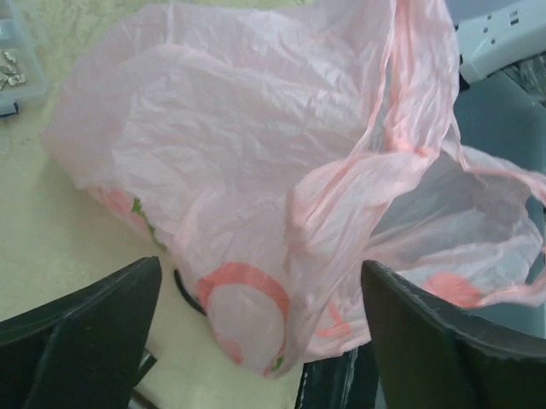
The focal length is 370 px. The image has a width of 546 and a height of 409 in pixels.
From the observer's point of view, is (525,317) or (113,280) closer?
(113,280)

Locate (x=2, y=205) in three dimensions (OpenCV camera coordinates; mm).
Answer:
(-240, 1, 325)

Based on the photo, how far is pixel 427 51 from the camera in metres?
0.16

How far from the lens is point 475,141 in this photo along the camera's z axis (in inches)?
27.64

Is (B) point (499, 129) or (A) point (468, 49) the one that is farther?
(B) point (499, 129)

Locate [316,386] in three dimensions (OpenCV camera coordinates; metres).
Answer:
(0.052, 0.215, 0.429)

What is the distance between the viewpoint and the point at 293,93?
16.6 centimetres

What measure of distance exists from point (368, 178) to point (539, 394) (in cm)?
9.6

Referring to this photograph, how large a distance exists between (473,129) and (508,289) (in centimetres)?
50.8

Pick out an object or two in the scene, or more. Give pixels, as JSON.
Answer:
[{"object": "bag", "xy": [252, 170]}]

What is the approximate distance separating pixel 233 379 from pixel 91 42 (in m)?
0.39

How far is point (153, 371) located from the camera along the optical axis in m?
0.35

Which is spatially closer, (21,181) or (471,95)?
(21,181)

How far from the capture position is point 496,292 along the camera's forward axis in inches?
11.52

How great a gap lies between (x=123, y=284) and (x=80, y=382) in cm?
3.1

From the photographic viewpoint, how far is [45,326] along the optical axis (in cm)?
7.8

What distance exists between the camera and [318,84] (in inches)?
6.53

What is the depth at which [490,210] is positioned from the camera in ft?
1.07
